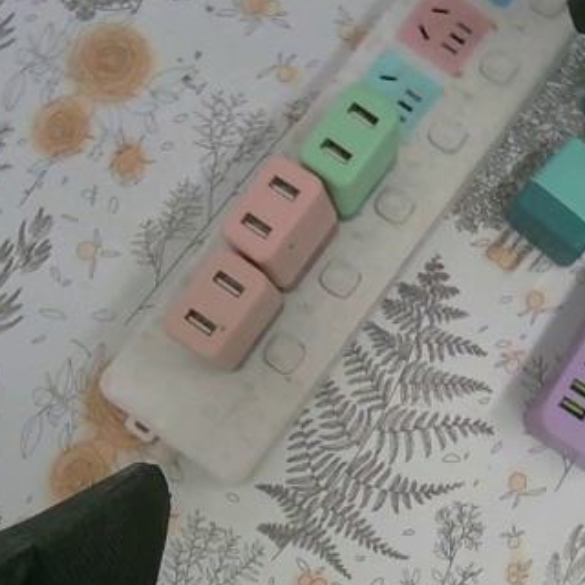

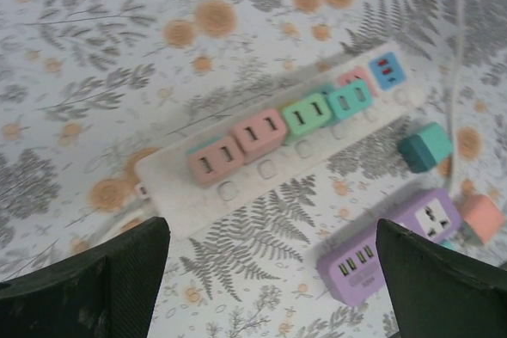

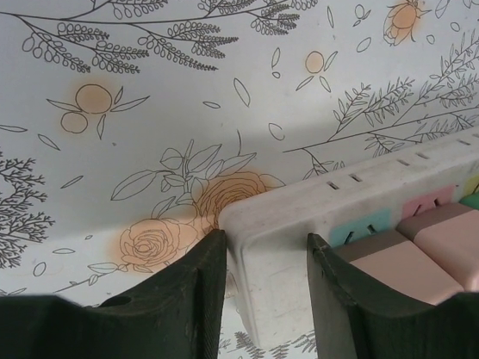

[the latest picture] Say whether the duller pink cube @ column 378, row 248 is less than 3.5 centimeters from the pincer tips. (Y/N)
N
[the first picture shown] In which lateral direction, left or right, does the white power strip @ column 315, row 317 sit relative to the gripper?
left
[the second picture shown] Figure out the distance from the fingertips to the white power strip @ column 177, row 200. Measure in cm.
roughly 16.1 centimeters
